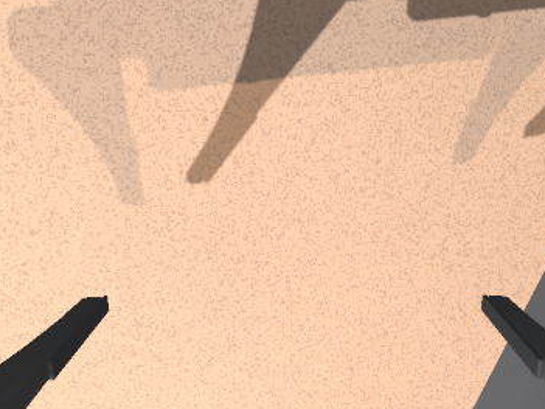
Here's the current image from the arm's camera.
The camera is separated from the box @ (x=216, y=148) by 0.14 metres.
The point at (x=409, y=363) and the point at (x=17, y=282) differ in depth, and the closer of them is the point at (x=17, y=282).
The segment joining the box @ (x=216, y=148) and the point at (x=211, y=80) has a length of 0.02 metres.
The real-world distance between the point at (x=10, y=101) and the point at (x=409, y=363) is approximately 0.16 metres.
